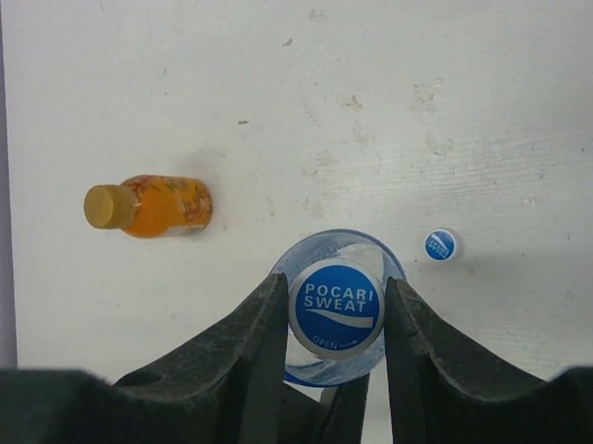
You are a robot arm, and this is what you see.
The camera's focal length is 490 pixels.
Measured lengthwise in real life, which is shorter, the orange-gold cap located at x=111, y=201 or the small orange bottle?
the orange-gold cap
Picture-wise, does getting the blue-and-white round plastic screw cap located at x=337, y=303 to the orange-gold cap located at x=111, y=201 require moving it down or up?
up
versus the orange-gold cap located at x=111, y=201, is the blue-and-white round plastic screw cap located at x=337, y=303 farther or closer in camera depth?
closer
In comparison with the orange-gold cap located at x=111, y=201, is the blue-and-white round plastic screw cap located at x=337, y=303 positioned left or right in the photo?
right
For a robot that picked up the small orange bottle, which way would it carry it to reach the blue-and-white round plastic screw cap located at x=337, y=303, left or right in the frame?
right
